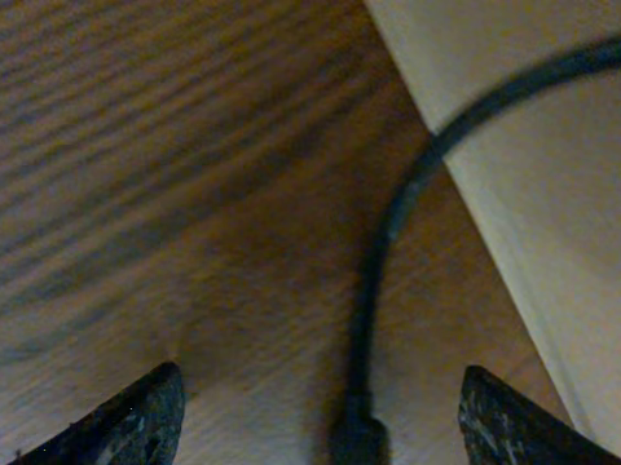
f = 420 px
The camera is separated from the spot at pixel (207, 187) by 9.8cm.
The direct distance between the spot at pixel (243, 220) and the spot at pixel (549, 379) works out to 10.8cm.
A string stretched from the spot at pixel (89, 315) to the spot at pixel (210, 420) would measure 3.7cm.
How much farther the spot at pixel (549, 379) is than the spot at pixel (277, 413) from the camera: 2.4cm.
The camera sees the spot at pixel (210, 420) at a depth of 10.2cm.
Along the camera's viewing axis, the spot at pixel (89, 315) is 9.3cm out.
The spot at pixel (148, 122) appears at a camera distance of 9.4cm.
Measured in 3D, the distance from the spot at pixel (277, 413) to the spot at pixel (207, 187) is 5.9cm.
